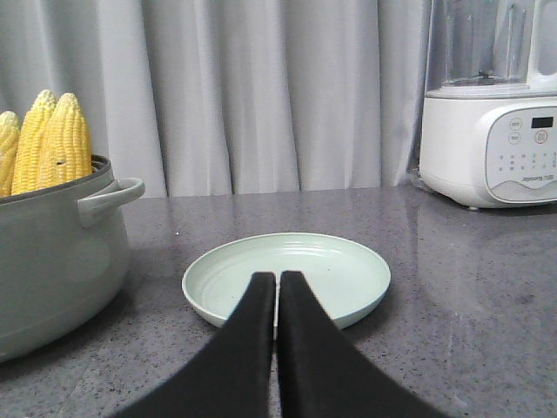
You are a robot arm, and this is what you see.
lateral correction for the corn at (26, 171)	left
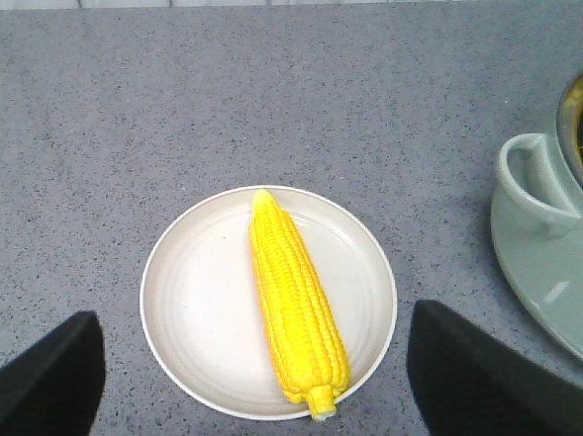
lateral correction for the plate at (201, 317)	left
